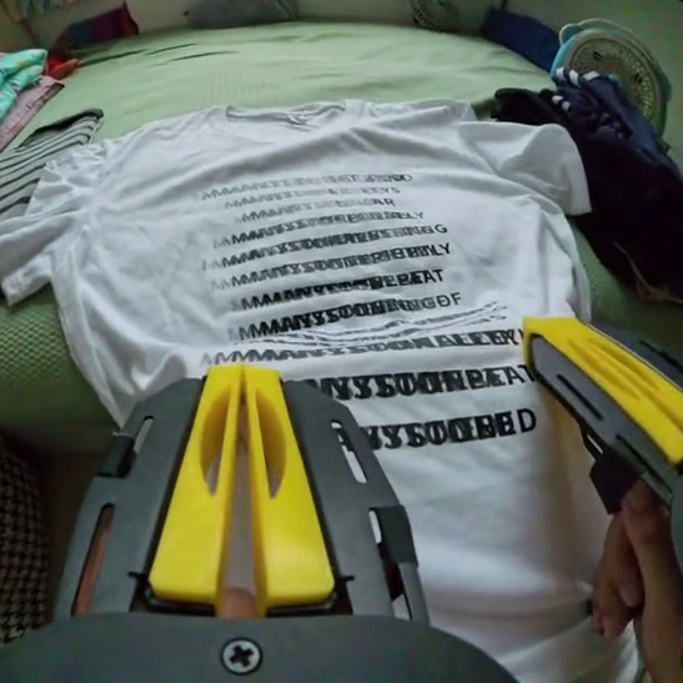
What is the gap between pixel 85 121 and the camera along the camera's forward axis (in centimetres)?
44.0

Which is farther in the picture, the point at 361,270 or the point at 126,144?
the point at 126,144

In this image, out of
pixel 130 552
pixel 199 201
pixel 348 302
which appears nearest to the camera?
pixel 130 552

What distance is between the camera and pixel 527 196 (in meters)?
0.409

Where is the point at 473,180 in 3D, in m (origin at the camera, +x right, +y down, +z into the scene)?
(0.176, -0.204, 0.422)

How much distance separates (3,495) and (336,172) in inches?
28.75

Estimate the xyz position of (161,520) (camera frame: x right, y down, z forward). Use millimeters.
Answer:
(-38, 39, 62)

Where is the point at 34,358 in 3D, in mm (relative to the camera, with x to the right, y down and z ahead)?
(-297, 8, 254)

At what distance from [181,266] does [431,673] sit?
1.133 feet

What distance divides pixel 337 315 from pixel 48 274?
0.983 feet

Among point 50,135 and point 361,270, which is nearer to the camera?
point 361,270

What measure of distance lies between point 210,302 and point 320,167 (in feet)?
0.761

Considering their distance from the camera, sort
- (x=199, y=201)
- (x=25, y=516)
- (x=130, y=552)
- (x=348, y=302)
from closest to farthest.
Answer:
(x=130, y=552) < (x=348, y=302) < (x=199, y=201) < (x=25, y=516)

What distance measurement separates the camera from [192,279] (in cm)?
30.8

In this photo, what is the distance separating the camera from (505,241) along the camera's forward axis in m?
0.363

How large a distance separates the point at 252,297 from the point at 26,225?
0.988 feet

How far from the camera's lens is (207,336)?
0.935 feet

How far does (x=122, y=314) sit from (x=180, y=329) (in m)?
0.062

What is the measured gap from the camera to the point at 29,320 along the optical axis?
26.0 cm

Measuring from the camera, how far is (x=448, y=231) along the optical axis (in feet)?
1.185

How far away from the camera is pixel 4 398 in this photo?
0.817ft

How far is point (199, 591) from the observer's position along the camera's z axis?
5.1 cm

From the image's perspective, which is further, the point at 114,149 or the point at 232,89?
the point at 232,89
